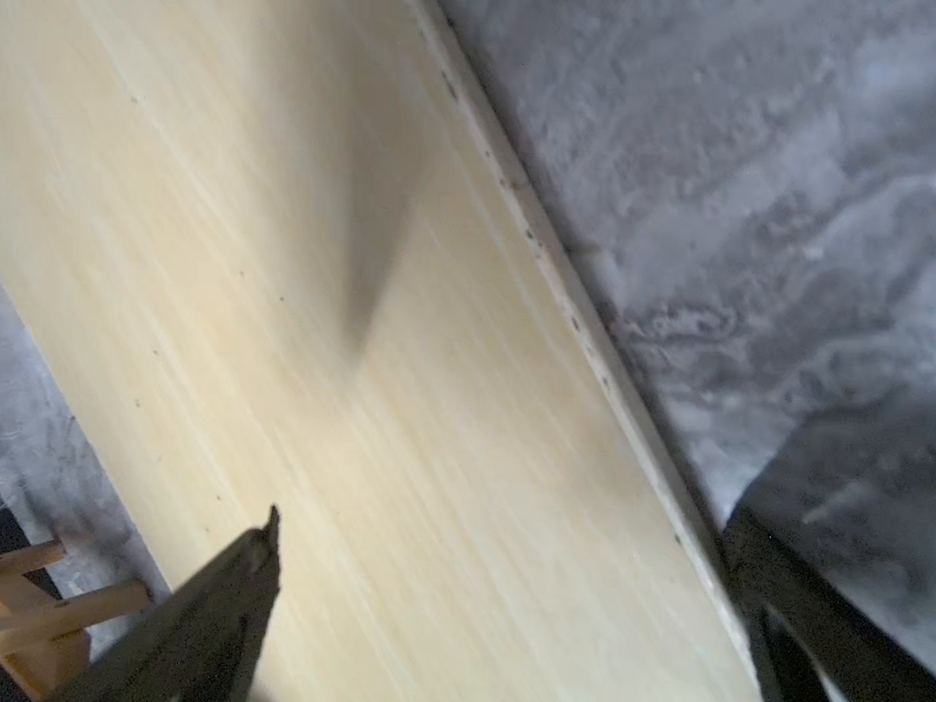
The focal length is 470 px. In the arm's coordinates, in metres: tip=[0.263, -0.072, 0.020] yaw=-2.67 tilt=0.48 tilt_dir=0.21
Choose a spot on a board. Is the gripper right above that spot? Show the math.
Board: at (222, 151)
Spot straight below the gripper: (545, 498)
Offset right in the image ≈ -0.097 m
Offset up in the image ≈ 0.070 m
Image right, in the arm's axes = (cos(yaw), sin(yaw)) = (cos(-2.67), sin(-2.67)) = (-0.891, -0.454)
Image up, in the arm's axes = (-sin(yaw), cos(yaw)) = (0.454, -0.891)
Move = offset right × image right + offset up × image up = -0.097 × (-0.891, -0.454) + 0.070 × (0.454, -0.891) = (0.118, -0.018) m
New position = tip + move = (0.263, -0.072) + (0.118, -0.018) = (0.381, -0.090) m
Distance to move = √(0.118² + (-0.018)²) = 0.119 m
Lined up (within 0.02 m)? 0.119 ≥ 0.02, so no
